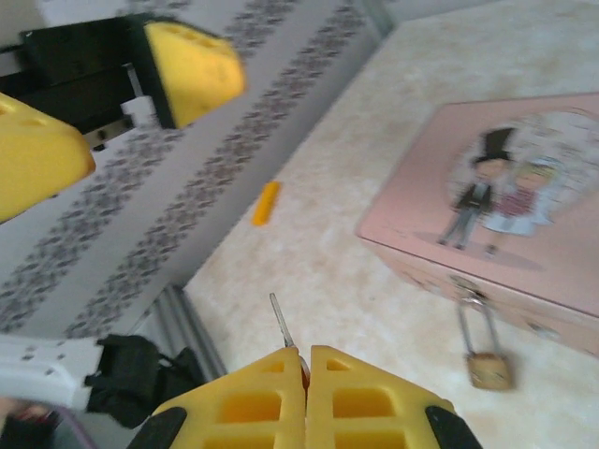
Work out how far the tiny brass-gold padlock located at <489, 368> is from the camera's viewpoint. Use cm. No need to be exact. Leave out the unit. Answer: 28
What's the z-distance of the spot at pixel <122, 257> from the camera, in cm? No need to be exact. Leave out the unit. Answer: 70
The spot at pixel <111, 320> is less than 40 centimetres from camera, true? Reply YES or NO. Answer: NO
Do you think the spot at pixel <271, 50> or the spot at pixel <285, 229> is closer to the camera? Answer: spot at pixel <285, 229>
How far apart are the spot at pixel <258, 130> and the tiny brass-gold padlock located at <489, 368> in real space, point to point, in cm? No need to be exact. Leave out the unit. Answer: 62
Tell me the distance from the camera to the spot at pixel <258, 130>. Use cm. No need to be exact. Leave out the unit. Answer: 76
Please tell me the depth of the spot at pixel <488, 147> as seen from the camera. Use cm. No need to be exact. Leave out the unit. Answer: 32
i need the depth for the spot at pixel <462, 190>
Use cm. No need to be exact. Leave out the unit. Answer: 31
